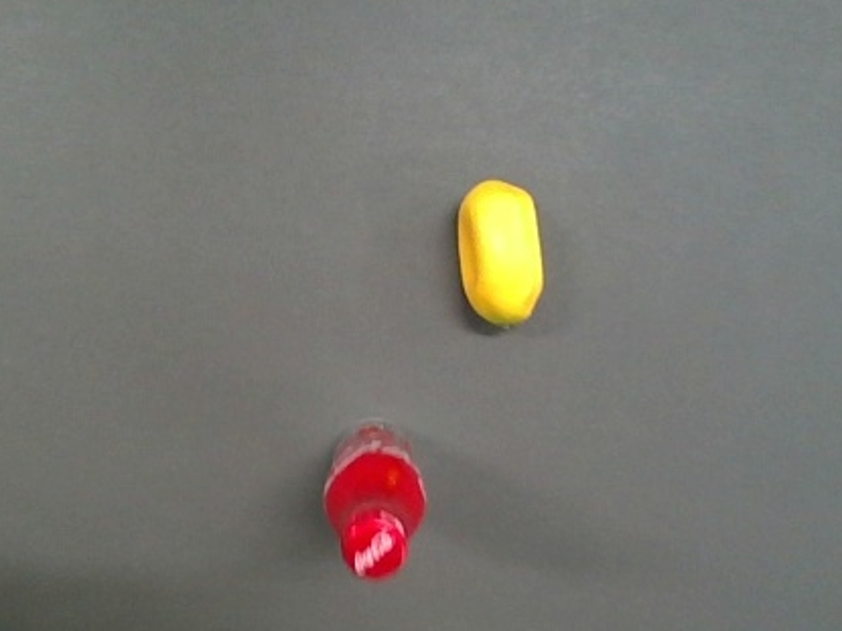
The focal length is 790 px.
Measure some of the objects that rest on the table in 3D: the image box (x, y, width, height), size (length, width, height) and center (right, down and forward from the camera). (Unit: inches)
- red bottle: [325, 422, 101, 158]; [1.8, 1.7, 7.5]; [-0.9, 3.3, 15.8] in

